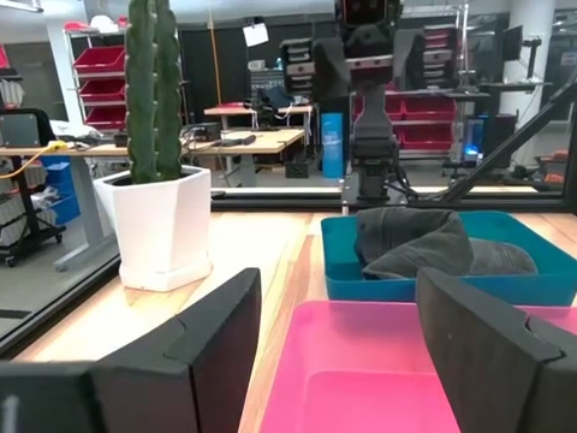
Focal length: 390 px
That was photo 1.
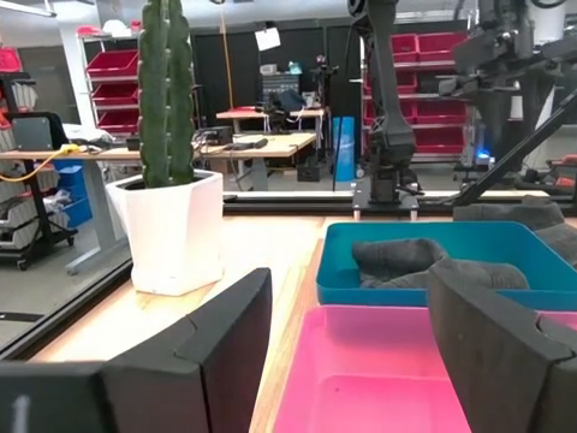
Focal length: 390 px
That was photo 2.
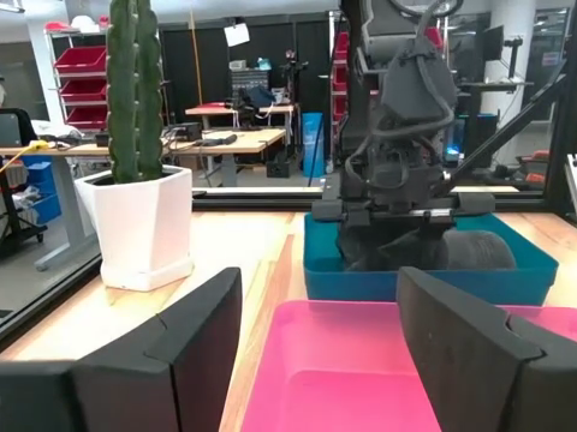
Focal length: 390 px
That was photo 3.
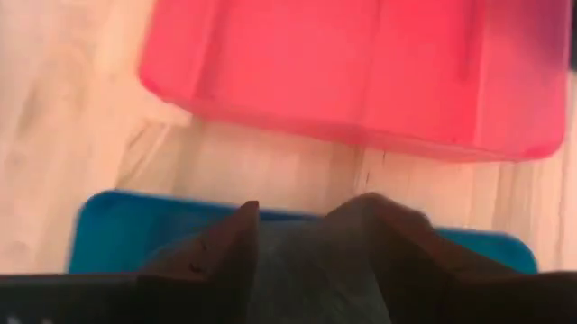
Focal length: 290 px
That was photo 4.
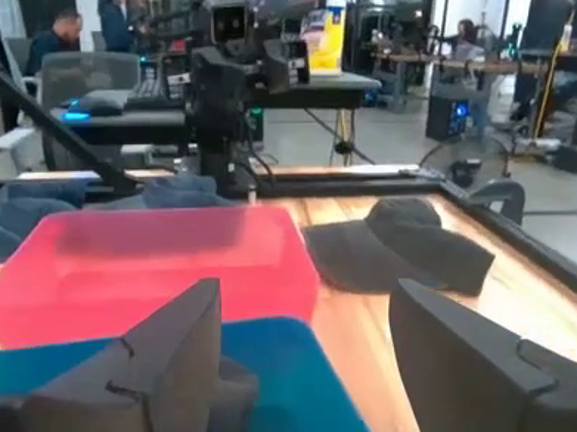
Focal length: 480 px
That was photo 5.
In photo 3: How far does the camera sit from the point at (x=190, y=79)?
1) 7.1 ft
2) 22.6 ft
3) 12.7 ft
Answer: 3
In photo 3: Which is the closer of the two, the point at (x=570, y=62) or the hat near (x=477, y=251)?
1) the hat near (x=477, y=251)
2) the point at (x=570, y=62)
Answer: 1
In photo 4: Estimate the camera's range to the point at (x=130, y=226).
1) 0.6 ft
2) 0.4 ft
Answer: 1
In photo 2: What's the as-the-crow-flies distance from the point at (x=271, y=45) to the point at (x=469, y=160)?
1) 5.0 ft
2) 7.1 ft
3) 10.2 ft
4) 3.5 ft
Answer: 2
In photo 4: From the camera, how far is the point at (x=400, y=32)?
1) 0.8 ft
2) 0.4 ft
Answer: 1
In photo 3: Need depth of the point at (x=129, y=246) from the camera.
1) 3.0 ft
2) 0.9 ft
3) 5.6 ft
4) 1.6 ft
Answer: 4
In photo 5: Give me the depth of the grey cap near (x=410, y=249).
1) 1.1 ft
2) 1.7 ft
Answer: 2
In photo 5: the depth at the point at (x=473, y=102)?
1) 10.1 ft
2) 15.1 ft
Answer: 2
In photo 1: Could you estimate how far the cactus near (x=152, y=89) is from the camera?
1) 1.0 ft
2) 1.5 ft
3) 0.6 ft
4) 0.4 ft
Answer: 2
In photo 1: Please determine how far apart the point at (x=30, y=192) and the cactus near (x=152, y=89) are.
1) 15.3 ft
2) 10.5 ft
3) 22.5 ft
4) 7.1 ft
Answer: 2
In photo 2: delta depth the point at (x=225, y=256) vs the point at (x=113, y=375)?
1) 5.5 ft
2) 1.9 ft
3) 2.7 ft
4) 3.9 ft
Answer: 2
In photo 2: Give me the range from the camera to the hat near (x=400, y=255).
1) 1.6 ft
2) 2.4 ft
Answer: 1
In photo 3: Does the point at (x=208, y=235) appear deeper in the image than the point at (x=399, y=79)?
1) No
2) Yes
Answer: 2
